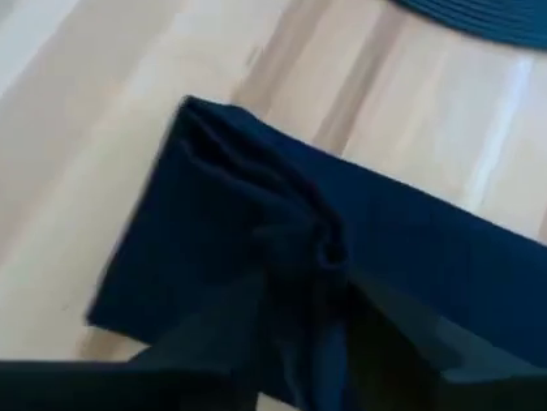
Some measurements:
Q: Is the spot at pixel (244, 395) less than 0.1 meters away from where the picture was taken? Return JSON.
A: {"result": true}
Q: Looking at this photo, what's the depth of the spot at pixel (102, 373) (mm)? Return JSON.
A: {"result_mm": 33}
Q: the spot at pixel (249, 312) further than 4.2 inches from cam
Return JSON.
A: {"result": false}
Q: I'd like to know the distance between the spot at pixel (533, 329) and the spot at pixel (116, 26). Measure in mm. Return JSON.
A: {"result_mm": 238}
